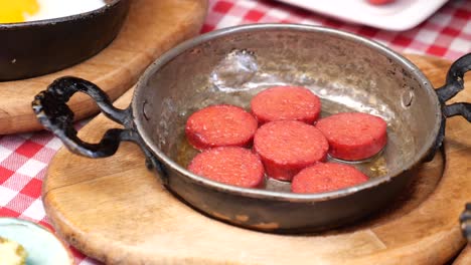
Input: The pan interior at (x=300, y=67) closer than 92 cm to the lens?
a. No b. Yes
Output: b
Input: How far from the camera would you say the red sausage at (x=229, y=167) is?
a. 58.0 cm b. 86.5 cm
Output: a
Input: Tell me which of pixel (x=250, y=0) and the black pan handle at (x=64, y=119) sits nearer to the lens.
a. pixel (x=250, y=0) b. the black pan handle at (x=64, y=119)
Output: b
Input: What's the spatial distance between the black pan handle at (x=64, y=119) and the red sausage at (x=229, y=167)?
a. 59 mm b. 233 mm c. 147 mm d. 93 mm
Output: d
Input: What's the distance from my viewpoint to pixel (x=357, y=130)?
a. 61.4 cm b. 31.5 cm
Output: a
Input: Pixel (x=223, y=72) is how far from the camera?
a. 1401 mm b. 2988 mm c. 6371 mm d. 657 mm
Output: d
